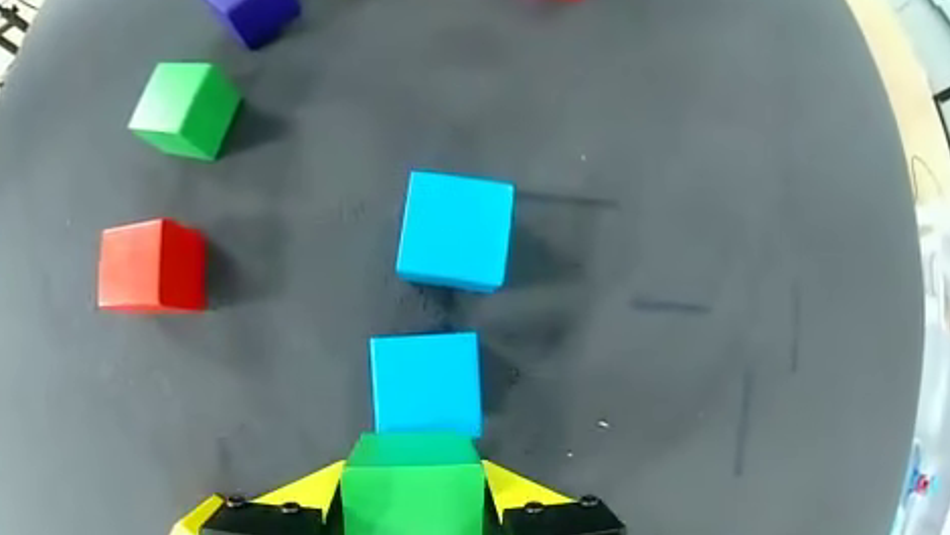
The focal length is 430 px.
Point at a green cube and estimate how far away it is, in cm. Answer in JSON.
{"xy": [183, 114], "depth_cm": 12.1}
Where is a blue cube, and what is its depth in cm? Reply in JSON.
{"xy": [458, 215], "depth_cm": 11.8}
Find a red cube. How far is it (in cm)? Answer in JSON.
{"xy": [152, 260], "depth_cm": 12.0}
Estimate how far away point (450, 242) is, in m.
0.117
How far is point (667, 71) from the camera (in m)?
0.149
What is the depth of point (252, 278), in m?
0.148
